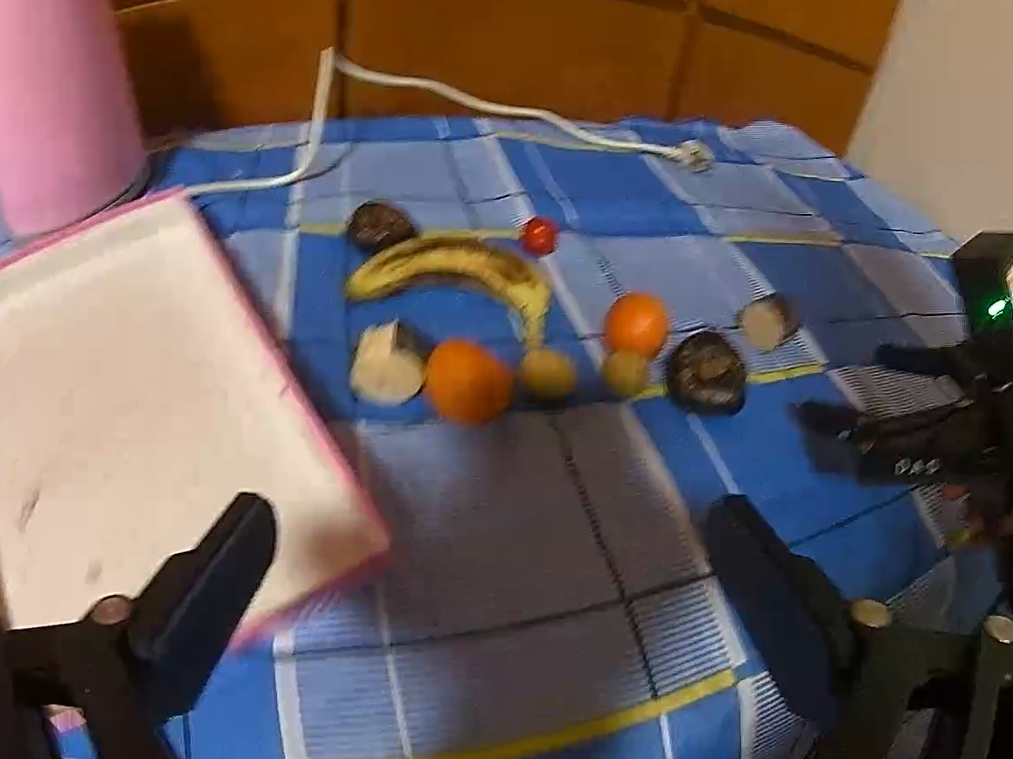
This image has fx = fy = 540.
Operator: A curtain drawn across the picture starting from the left side would cover which first, the pink kettle or the orange @ (467,384)? Return JSON.
Robot: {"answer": "the pink kettle"}
Operator: If someone pokes the right side of the pink kettle from the camera's perspective, does it slide closer or farther with respect to the orange @ (467,384)? Return JSON.
Robot: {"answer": "farther"}
